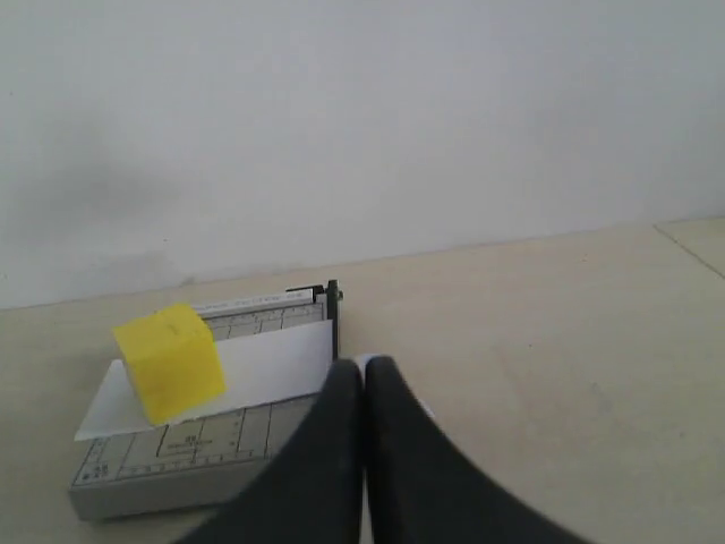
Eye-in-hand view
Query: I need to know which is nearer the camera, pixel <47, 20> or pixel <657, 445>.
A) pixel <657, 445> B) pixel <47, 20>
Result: A
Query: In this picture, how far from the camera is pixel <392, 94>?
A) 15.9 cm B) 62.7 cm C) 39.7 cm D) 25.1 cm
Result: B
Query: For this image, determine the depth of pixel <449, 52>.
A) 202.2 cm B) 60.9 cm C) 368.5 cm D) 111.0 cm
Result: B
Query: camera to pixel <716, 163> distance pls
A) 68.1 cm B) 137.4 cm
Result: A
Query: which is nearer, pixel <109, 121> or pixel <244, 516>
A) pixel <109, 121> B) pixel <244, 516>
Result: B
